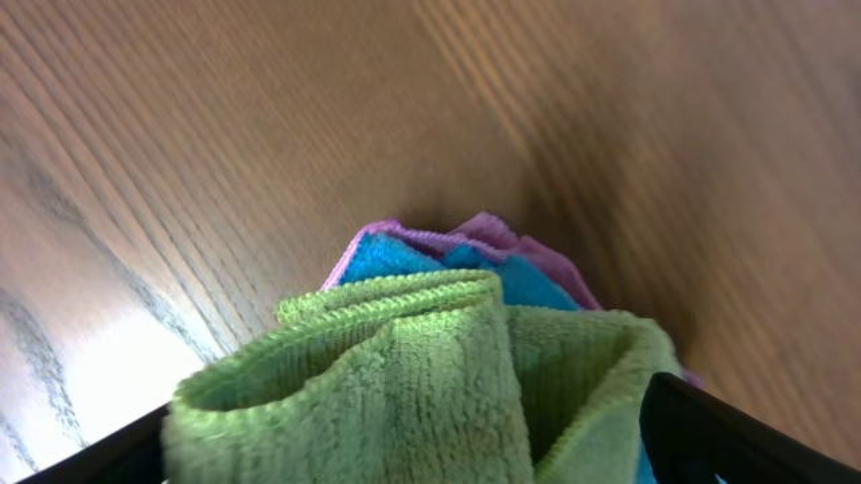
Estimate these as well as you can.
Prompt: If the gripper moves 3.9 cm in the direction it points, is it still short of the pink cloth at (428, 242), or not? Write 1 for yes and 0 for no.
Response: 1

